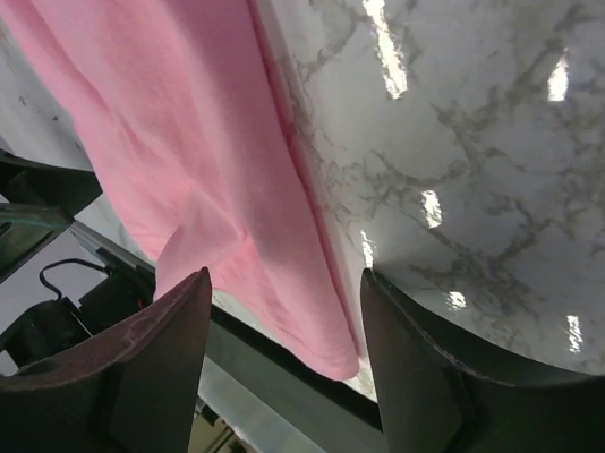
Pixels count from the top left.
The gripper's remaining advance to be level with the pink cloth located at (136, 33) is 49 mm.
